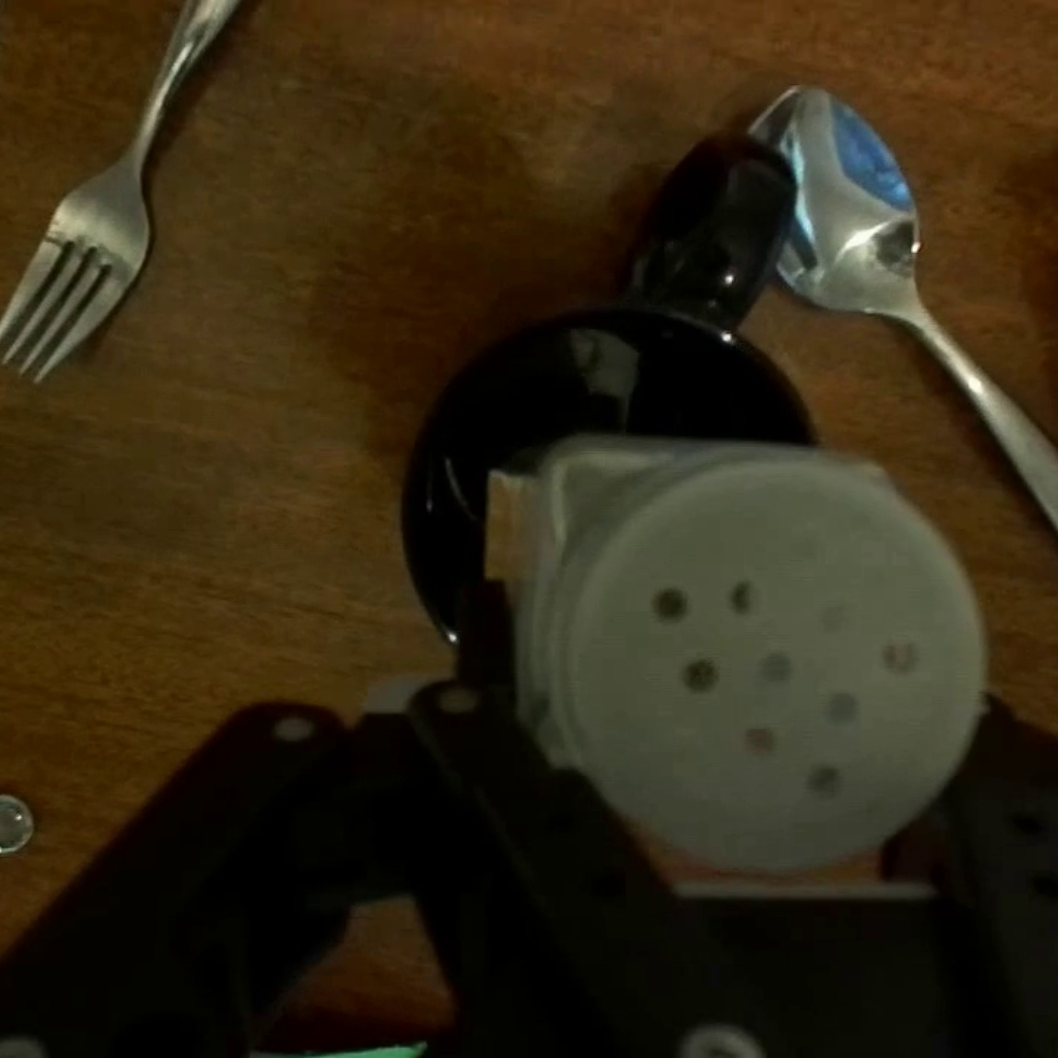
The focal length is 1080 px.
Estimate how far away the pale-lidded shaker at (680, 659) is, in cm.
11.9
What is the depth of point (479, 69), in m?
0.27
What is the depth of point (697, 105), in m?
0.28
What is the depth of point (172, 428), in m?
0.29
